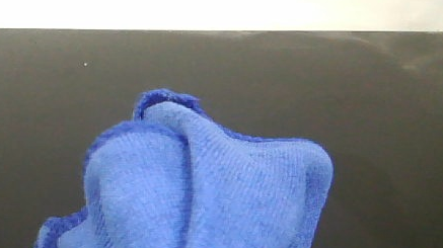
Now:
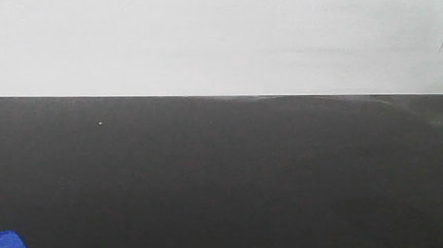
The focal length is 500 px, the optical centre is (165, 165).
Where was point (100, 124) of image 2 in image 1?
[86, 64]
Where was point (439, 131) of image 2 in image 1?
[412, 76]
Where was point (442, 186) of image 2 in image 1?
[405, 141]
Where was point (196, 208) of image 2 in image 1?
hidden
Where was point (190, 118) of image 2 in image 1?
[174, 59]
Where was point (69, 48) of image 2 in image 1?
out of view
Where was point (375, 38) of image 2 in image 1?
out of view
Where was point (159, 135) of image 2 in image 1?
[145, 79]
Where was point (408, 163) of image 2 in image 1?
[377, 114]
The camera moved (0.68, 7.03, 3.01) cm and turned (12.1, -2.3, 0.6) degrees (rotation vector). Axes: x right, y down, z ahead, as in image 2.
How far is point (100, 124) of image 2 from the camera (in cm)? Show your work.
Same point in image 1: (86, 64)
Lens distortion: small
With the camera's turn undone = (86, 64) rotated by (-12.1, 2.3, -0.6) degrees = (107, 172)
Parallax in y = 172 − 124 = 48 px
Pixels from centre = 172 − 165 = 7 px
Depth = (focal length × move down − pixels from centre × move ahead) / parallax = (500 × 7.03 − 7 × 3.01) / 48 = (3515 − 21.07) / 48 = 3493.93 / 48 = 72.8 cm
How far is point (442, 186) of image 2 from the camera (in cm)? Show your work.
Same point in image 1: (405, 141)
Lens distortion: small
With the camera's turn undone = (405, 141) rotated by (-12.1, 2.3, -0.6) degrees = (434, 245)
Parallax in y = 245 − 186 = 59 px
Pixels from centre = 245 − 165 = 80 px
Depth = (focal length × move down − pixels from centre × move ahead) / parallax = (500 × 7.03 − 80 × 3.01) / 59 = (3515 − 240.8) / 59 = 3274.2 / 59 = 55.5 cm
